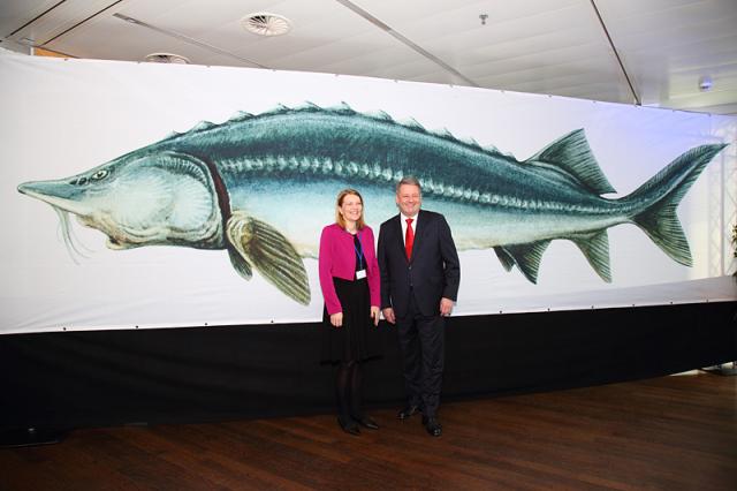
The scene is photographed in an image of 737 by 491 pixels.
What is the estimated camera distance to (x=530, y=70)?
4242 millimetres

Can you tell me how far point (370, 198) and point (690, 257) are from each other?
8.62ft

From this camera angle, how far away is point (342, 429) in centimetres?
285

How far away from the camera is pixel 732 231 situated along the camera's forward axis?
157 inches

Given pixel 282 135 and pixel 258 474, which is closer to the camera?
pixel 258 474

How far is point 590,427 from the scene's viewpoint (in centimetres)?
288

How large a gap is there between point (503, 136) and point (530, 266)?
3.01 feet

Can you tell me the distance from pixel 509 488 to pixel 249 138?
7.55 feet

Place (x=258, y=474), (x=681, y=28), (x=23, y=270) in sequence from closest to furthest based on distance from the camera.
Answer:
(x=258, y=474)
(x=23, y=270)
(x=681, y=28)

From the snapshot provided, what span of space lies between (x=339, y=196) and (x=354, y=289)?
53 centimetres

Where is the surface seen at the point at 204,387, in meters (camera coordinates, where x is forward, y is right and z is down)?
(2.94, -0.97, 0.84)

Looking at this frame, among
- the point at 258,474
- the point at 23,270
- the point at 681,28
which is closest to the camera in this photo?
the point at 258,474

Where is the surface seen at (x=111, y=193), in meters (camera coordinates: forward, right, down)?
(2.83, -1.47, -0.30)

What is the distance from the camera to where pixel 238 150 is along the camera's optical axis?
2.97 m

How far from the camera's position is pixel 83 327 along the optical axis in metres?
2.75

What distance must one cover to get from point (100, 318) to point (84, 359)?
25 centimetres

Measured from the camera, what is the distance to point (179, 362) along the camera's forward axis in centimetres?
289

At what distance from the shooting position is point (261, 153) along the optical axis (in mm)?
3000

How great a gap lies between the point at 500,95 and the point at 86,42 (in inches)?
117

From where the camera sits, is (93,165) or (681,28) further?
(681,28)

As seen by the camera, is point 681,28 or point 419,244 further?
point 681,28

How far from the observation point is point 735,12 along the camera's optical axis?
313 cm

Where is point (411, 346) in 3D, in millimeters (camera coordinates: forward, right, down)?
(2963, 257, 601)
